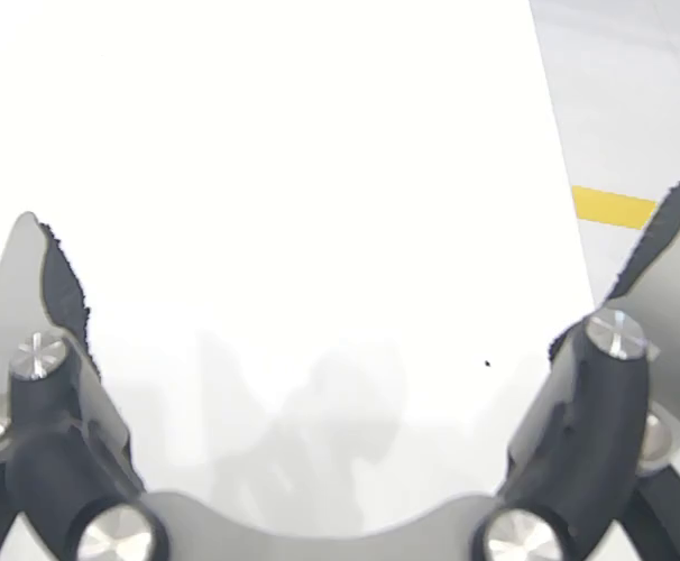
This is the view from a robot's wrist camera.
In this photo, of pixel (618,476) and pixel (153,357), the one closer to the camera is pixel (618,476).
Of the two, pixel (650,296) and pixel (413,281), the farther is pixel (413,281).
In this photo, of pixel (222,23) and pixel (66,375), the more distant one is pixel (222,23).
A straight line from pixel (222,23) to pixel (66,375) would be 264 millimetres long.
